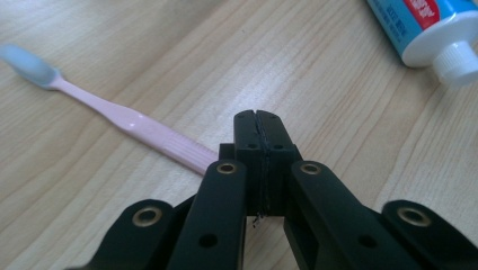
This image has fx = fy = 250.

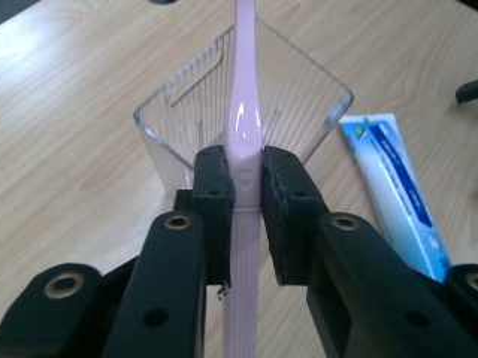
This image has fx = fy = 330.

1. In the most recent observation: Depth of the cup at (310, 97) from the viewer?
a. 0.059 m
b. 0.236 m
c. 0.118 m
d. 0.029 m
b.
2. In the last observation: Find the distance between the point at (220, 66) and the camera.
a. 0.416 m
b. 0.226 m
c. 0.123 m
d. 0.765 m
b.
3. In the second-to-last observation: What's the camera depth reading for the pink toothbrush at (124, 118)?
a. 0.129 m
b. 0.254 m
a.
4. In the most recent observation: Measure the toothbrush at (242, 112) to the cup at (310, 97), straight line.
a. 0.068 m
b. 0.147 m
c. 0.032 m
b.
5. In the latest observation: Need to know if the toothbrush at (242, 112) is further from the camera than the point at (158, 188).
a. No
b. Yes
a.
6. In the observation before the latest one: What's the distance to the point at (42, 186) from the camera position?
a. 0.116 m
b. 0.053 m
a.
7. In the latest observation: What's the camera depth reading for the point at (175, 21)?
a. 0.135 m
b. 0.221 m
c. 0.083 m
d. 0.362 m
d.
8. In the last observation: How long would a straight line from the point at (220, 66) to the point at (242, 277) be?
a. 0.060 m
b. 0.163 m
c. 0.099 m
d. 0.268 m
b.
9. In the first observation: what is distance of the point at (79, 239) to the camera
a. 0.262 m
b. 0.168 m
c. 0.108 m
c.
